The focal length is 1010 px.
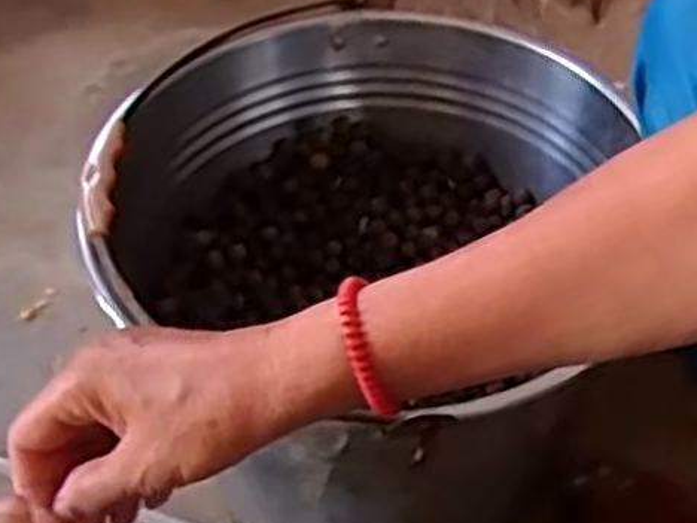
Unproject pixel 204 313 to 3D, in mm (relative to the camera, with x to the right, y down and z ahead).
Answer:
(-89, 31, 661)

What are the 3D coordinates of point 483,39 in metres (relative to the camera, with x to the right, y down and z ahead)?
(0.092, -0.151, 0.669)

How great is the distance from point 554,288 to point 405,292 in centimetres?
5.3

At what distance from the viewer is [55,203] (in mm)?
1004

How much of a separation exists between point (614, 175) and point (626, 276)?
0.036 meters

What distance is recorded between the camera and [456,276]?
0.351m

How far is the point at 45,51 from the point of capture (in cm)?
119.2

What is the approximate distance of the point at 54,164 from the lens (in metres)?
1.039

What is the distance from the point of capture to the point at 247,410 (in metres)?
0.371

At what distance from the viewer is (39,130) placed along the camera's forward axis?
1.085 meters

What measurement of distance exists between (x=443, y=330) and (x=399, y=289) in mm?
22

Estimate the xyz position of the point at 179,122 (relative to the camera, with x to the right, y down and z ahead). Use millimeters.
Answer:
(-109, -93, 667)

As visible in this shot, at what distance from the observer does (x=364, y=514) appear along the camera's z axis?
556mm

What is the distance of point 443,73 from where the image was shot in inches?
27.38

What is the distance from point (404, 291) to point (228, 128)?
0.362m

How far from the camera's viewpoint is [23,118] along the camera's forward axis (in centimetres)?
109.4
